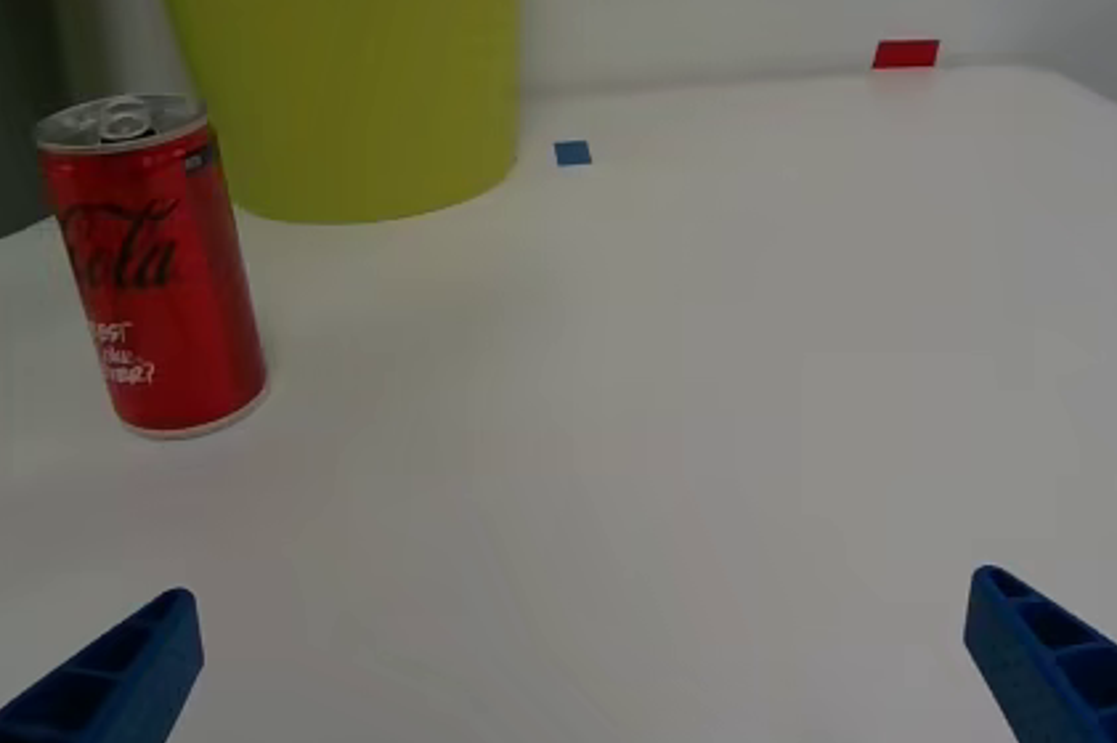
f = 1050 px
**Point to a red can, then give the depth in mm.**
<152, 266>, 321 mm

